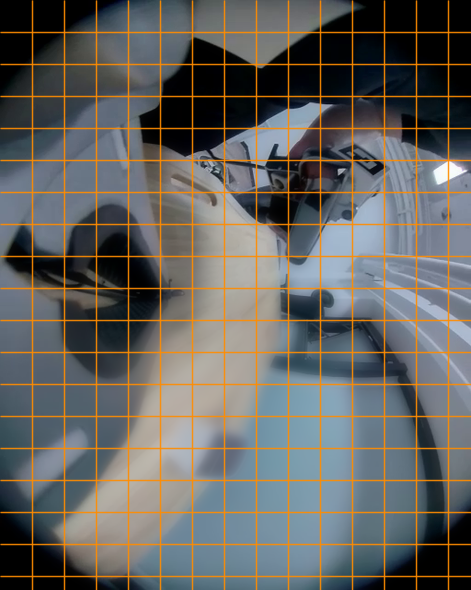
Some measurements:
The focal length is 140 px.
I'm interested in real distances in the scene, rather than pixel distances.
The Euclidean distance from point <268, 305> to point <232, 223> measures 0.404 metres.
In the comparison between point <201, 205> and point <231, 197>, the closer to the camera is point <201, 205>.
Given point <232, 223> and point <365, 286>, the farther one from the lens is point <365, 286>.
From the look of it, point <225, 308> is 0.310 metres from the camera.
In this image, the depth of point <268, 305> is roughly 0.632 metres.
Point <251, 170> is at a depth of 2.368 metres.
